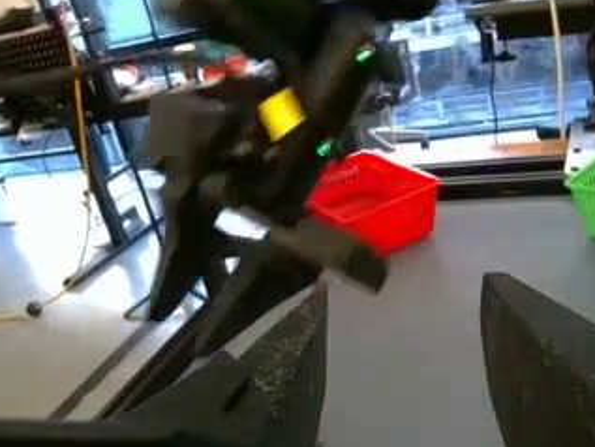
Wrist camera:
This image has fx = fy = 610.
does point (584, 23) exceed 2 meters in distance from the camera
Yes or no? No
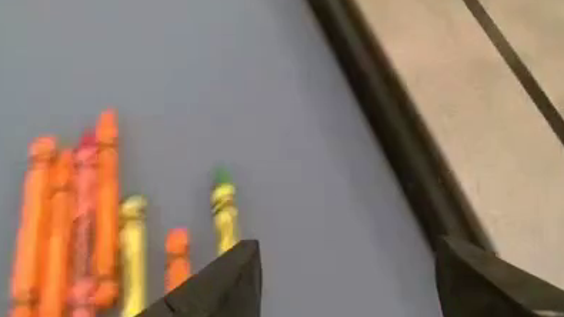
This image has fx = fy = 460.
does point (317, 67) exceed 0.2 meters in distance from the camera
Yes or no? Yes
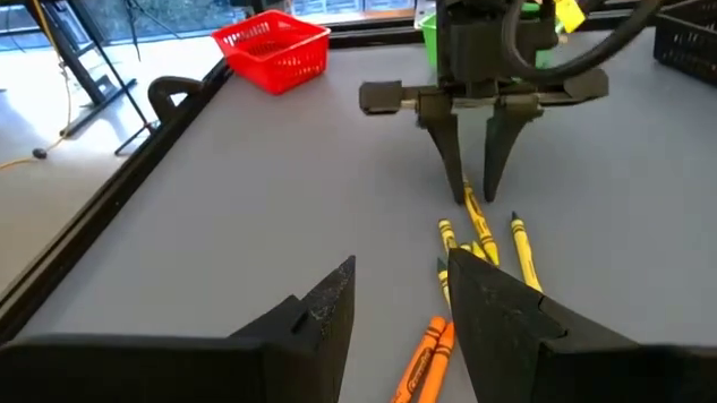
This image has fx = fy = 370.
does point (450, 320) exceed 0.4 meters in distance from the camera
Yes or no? No
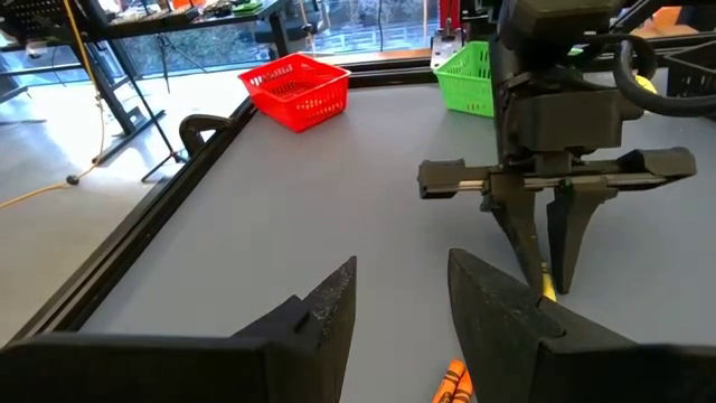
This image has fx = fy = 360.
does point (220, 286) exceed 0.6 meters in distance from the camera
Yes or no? No
